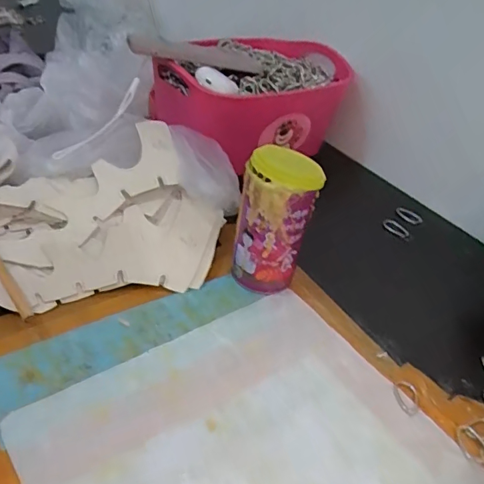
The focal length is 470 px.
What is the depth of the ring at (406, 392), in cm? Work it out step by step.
Opposite edges: (398, 381), (415, 414)
Physical span ≈ 3.0 cm
Span in pixels = √((415 - 398)² + (414 - 381)²) = 37 px
Distance from the camera = focal length × physical span / span in pixels = 470 × 3.0 / 37 = 38.1 cm
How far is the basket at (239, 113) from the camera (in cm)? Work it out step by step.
Opposite edges: (150, 116), (352, 69)
Physical span ≈ 28.6 cm
Span in pixels = √((352 - 150)² + (116 - 69)²) = 207 px
Distance from the camera = focal length × physical span / span in pixels = 470 × 28.6 / 207 = 64.9 cm
